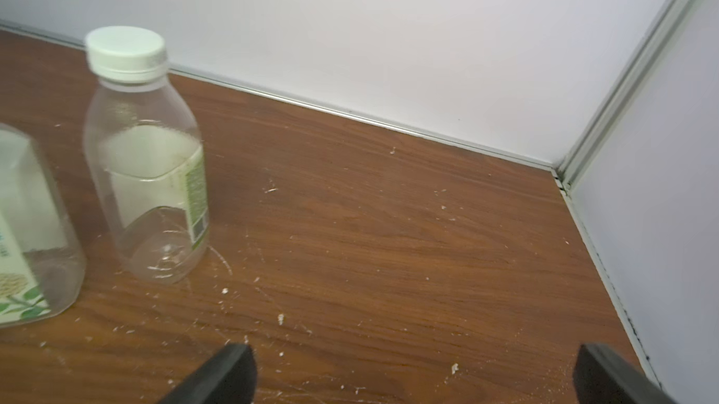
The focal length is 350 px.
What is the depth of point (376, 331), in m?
0.347
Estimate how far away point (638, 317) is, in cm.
44.2
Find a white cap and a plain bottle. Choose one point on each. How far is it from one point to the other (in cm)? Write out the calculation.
White cap: pixel (127, 54), depth: about 21.7 cm
Plain bottle: pixel (140, 130), depth: about 23.8 cm
Offset in the image plane: about 4.3 cm
Depth offset = 23.8 - 21.7 = 2.1 cm
Distance = sqrt(offset in the image plane^2 + depth offset^2) = sqrt(4.3^2 + 2.1^2) = 4.8 cm
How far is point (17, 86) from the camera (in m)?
0.455
